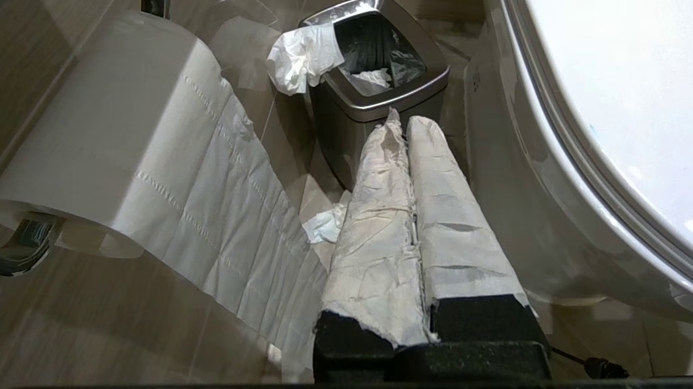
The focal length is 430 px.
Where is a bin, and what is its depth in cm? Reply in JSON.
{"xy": [375, 105], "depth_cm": 56.3}
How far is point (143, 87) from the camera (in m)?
0.175
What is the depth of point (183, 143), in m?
0.185
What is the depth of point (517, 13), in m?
0.464
